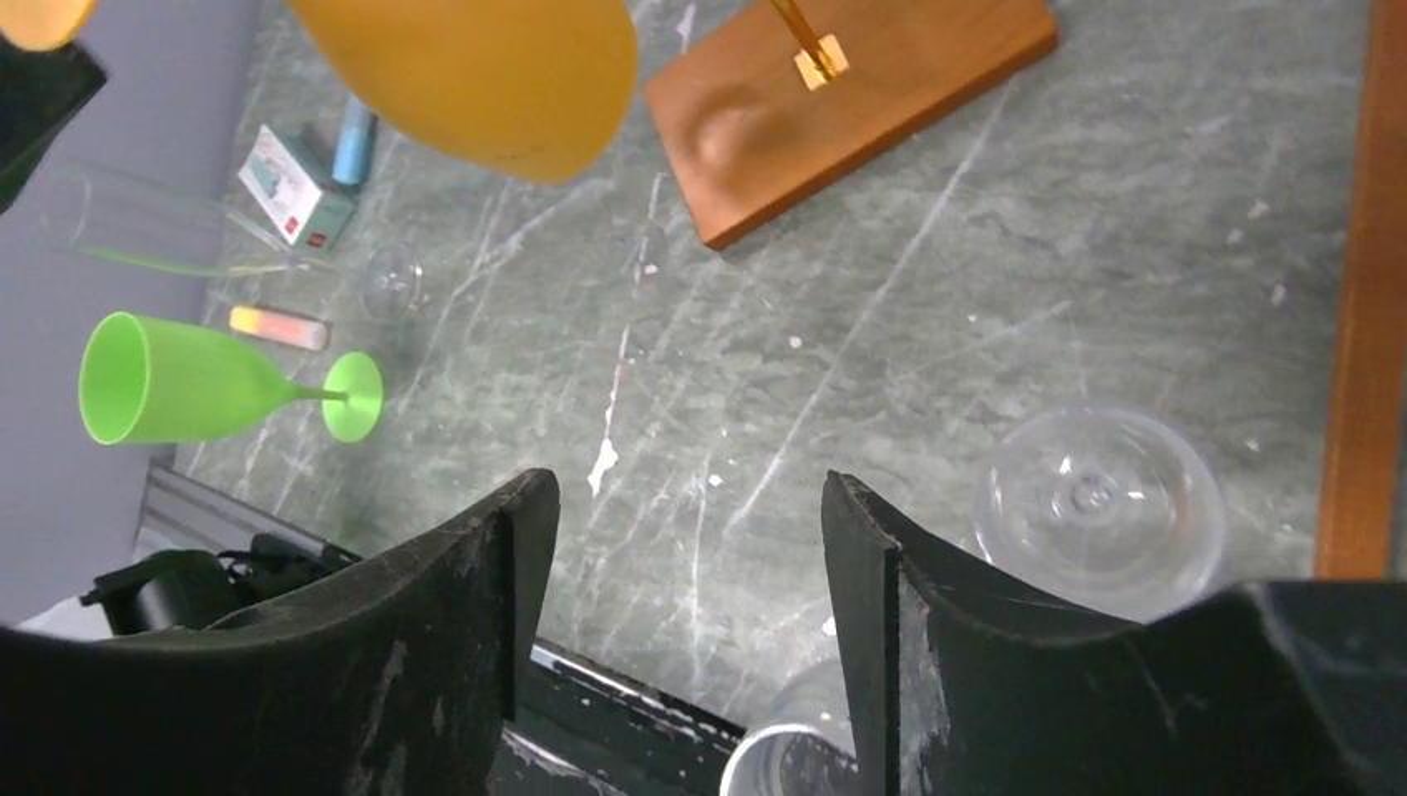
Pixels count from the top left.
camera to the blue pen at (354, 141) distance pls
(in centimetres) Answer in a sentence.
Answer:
From the lens, the blue pen at (354, 141) is about 59.1 centimetres away.
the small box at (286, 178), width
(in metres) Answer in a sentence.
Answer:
To fit around the small box at (286, 178), the fingers should spread 0.064 metres.
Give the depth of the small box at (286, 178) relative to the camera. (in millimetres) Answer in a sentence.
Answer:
The z-distance from the camera to the small box at (286, 178) is 600 millimetres.
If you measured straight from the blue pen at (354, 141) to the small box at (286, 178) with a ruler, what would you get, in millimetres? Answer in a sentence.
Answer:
The actual distance between the blue pen at (354, 141) and the small box at (286, 178) is close to 69 millimetres.
